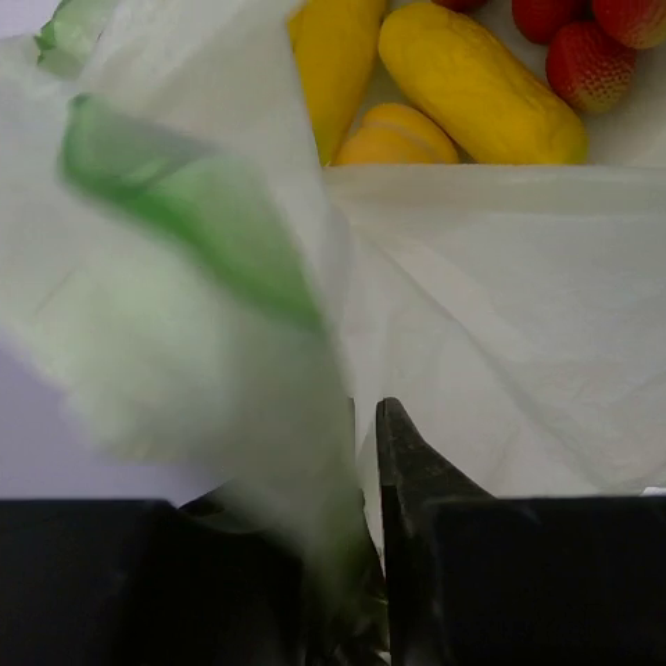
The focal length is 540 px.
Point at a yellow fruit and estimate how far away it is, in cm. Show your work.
Pixel: (448, 63)
Edges: (446, 130), (515, 58)
Apparent size = √((515 − 446)² + (130 − 58)²) = 100 px
Physical size ≈ 4.1 cm
Depth = focal length × physical size / apparent size = 540 × 4.1 / 100 = 22.1 cm
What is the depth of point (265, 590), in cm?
6.1
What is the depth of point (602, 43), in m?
0.229
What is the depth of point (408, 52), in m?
0.250
